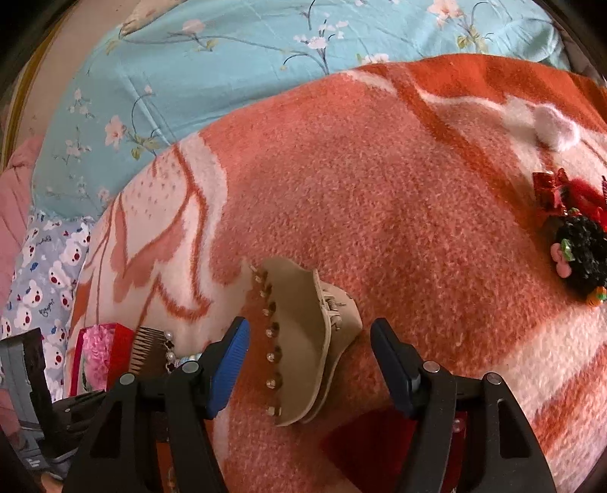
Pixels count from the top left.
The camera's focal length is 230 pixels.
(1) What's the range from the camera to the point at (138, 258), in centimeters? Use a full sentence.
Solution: From the lens, the point at (138, 258) is about 29 cm away.
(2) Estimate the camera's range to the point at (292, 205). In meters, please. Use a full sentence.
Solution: The point at (292, 205) is at a depth of 0.20 m.
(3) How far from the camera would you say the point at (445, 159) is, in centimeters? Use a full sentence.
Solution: The point at (445, 159) is at a depth of 15 cm.
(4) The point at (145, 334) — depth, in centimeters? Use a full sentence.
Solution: From the lens, the point at (145, 334) is about 22 cm away.
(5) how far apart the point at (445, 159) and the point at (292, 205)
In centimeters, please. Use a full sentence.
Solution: The distance from the point at (445, 159) to the point at (292, 205) is 14 cm.
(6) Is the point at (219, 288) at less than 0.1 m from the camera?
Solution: nope
